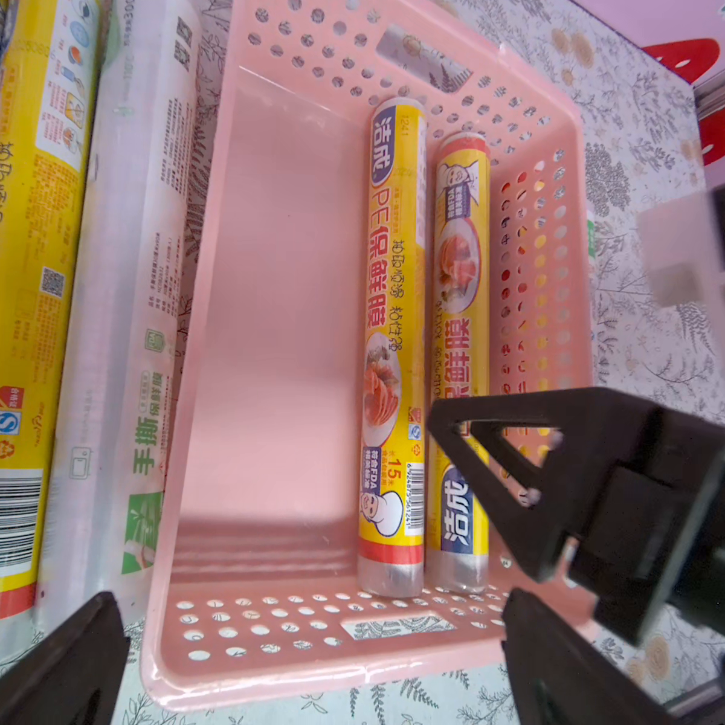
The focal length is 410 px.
> Sideways adjustment for the pink basket at (281,315)?
Maybe 25 mm left.
> Along the gripper's pointing direction, how far is the fingertip plane from the pink basket at (281,315)?
Something like 187 mm.
